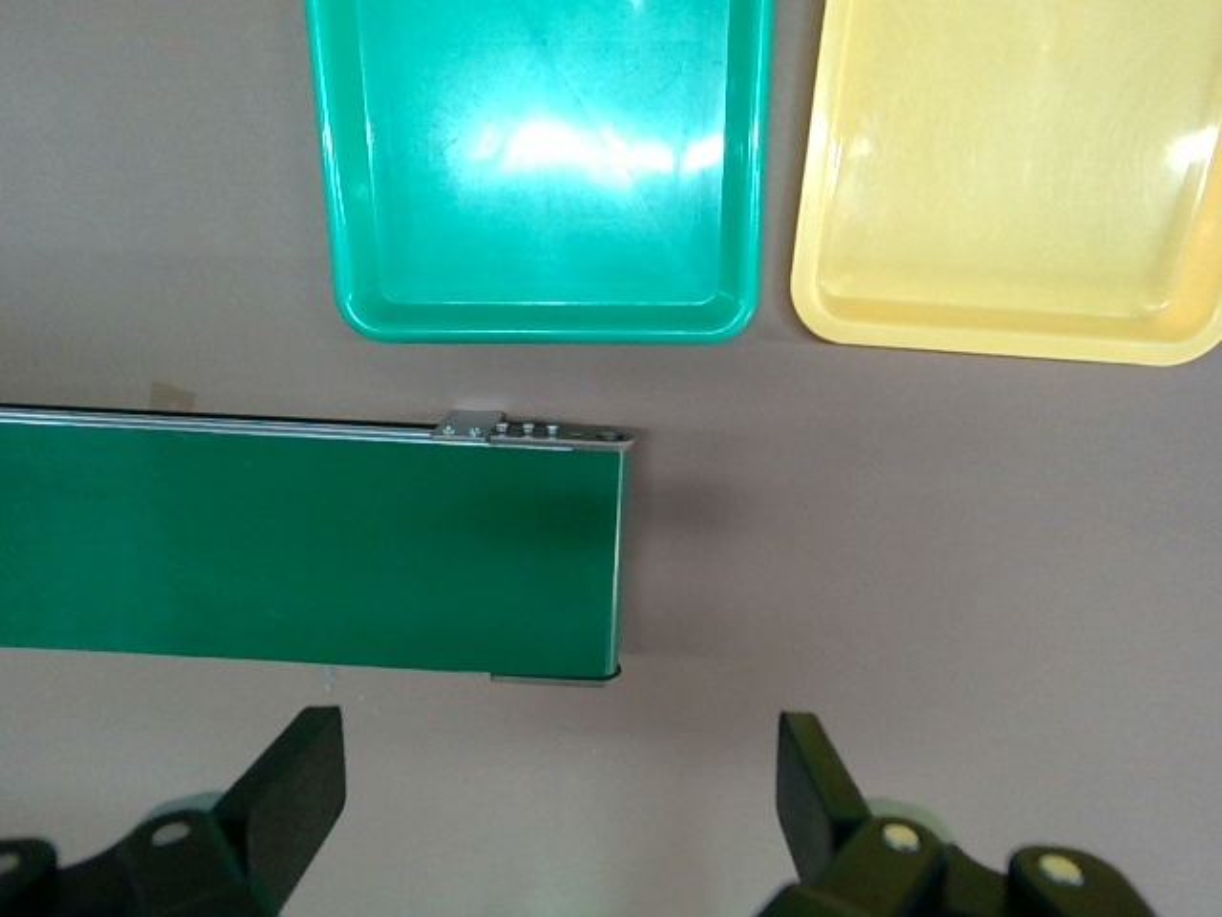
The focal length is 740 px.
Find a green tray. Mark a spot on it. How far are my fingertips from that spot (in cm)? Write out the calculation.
Where the fingertips would meet: pixel (567, 730), depth: about 16.4 cm
Green tray: pixel (545, 163), depth: about 43.8 cm
Forward = object depth - fingertip depth = 43.8 - 16.4 = 27.4 cm
Right of the fingertips: about -3.1 cm
Down from the fingertips: about -23.7 cm
Distance = sqrt(forward^2 + right^2 + down^2) = sqrt(27.4^2 + (-3.1)^2 + (-23.7)^2) = 36.4 cm
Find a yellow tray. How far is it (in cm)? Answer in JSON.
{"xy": [1012, 186], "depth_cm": 43.4}
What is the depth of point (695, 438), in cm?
48.5
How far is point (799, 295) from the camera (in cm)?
43.3
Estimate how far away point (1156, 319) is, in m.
0.45
